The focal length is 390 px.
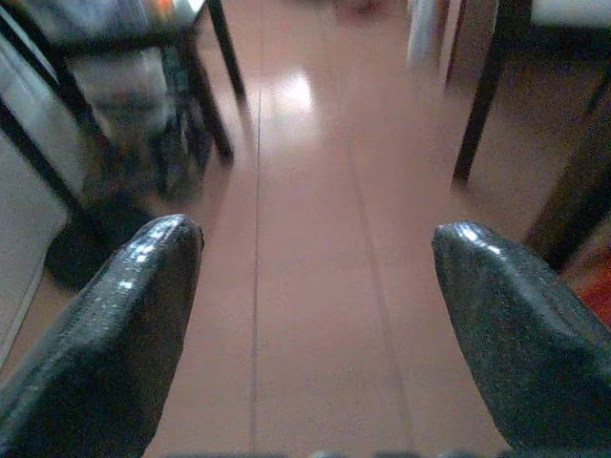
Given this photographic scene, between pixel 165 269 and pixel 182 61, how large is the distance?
3.205ft

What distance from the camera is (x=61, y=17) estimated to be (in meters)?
0.865

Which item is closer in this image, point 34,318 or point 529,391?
point 529,391

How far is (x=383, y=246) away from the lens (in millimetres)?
954

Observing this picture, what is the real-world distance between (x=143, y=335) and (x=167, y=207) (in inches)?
43.17

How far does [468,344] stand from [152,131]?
1240mm

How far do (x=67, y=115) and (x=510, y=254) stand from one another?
1.242 m

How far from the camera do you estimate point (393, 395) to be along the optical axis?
76.3 cm

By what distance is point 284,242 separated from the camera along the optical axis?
992 millimetres

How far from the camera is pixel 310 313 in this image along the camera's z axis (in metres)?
0.879

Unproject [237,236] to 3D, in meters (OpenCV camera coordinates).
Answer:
(-0.178, 0.026, 1.019)

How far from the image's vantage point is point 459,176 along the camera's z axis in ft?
3.441

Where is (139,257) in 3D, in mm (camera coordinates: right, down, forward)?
(-31, 6, 74)

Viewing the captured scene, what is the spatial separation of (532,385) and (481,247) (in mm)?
27

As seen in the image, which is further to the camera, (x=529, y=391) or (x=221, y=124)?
(x=221, y=124)

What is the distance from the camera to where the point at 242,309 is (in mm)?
900

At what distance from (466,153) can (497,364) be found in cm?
99.6

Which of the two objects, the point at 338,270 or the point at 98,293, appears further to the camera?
the point at 338,270

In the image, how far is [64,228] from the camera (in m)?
1.043

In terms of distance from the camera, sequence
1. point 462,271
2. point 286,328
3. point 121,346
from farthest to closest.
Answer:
1. point 286,328
2. point 462,271
3. point 121,346

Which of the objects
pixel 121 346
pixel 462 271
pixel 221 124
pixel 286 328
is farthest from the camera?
pixel 221 124

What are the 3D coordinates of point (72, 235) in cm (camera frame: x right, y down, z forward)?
(-61.3, 2.3, 101.5)

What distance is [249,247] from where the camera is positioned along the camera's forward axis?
99.4cm
